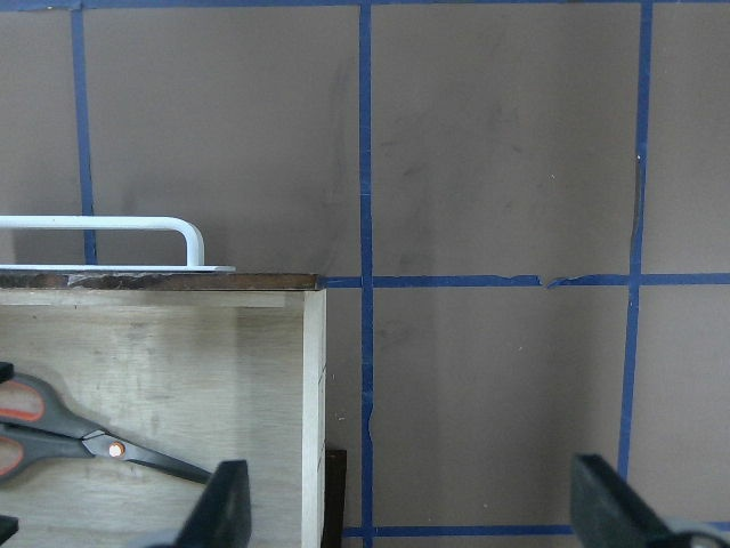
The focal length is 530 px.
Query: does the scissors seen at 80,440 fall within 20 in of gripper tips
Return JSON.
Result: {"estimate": true}
